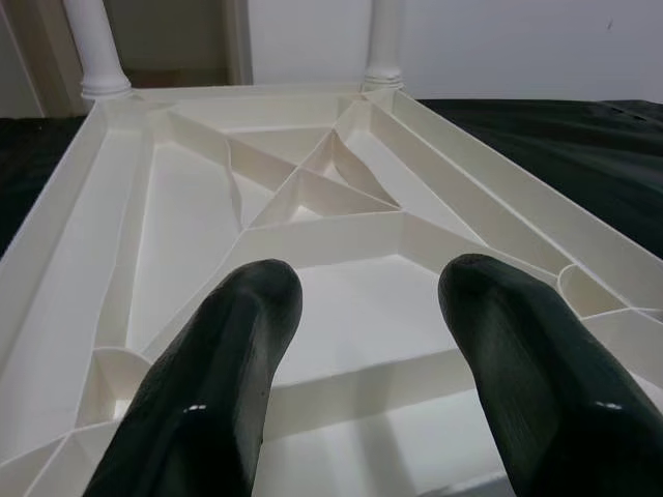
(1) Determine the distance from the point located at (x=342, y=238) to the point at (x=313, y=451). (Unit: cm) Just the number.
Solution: 14.1
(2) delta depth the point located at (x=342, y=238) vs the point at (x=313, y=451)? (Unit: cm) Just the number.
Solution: 11.4
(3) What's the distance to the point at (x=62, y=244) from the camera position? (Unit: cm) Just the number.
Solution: 23.5
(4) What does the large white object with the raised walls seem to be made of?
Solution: White plastic
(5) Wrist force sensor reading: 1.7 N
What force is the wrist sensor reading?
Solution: The wrist sensor is reading 1.7 N.
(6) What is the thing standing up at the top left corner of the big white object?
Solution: It is a round white post that looks like a leg.
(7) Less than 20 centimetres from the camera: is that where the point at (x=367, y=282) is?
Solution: No
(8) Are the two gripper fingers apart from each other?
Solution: Yes, there's a gap between them.
